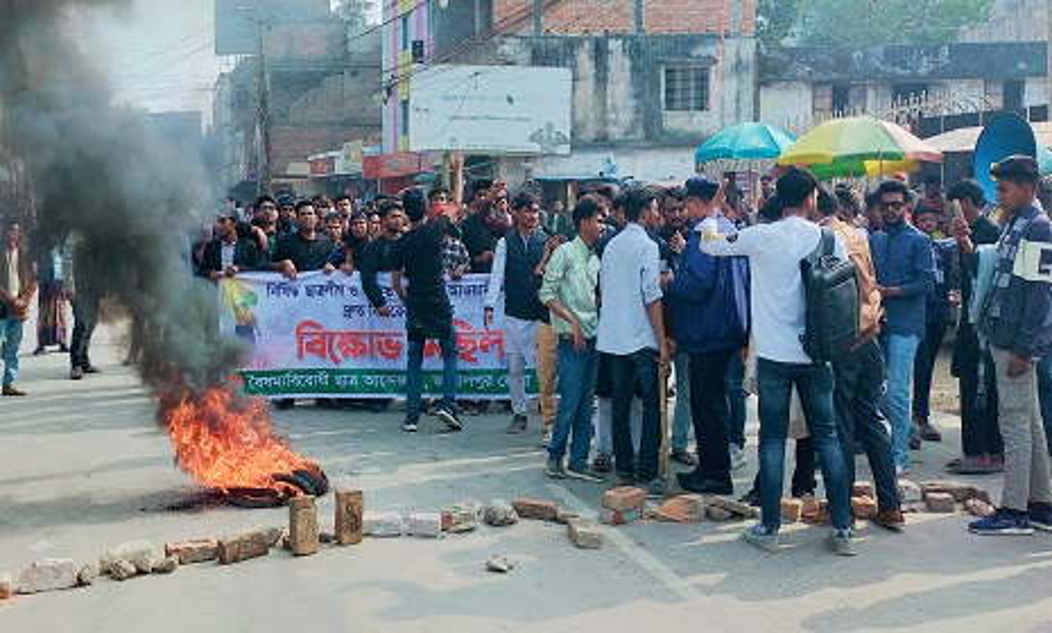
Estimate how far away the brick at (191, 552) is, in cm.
631.1
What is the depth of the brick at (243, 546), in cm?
634.0
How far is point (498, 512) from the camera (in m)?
7.014
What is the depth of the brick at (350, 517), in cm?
659.0
